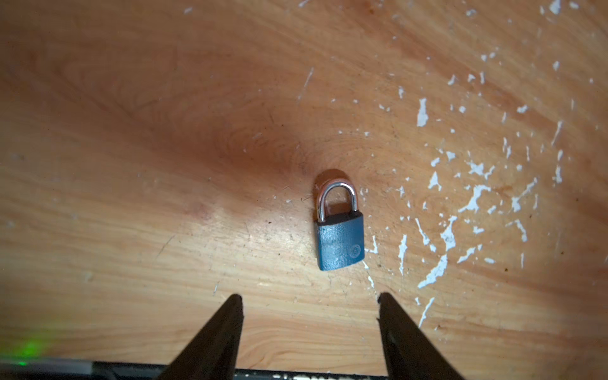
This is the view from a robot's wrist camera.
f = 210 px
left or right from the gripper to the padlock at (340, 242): right
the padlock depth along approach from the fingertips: 6 centimeters
